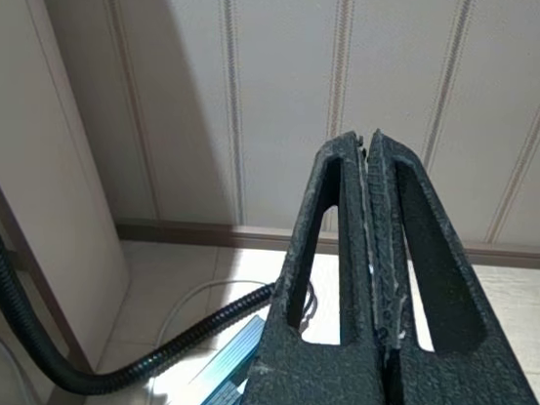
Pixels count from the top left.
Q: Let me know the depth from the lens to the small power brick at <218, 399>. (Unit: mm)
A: Roughly 835 mm.
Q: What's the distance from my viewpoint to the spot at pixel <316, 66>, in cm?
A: Around 71.1 cm.
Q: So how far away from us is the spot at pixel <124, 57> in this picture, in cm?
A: Around 74.1 cm.
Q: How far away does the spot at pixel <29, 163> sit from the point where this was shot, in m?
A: The spot at pixel <29, 163> sits about 0.644 m away.
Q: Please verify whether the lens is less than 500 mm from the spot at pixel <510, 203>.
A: no
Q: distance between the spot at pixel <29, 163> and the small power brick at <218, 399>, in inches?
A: Approximately 15.4 in.
